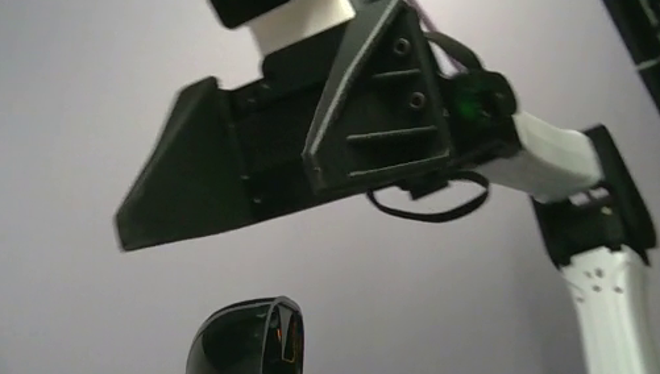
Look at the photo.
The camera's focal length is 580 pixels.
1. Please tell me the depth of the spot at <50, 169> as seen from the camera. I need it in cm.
About 80.7 centimetres from the camera.
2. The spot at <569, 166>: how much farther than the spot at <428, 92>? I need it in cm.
Around 25.6 centimetres deeper.
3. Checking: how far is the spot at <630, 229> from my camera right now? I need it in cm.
Looks like 48.8 centimetres.
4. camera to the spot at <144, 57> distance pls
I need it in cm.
I'd estimate 77.3 centimetres.
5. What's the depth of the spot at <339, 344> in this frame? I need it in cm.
About 75.3 centimetres.
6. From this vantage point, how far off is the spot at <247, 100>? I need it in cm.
Somewhere near 25.2 centimetres.
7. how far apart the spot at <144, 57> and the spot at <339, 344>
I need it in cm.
It comes to 46.0 centimetres.
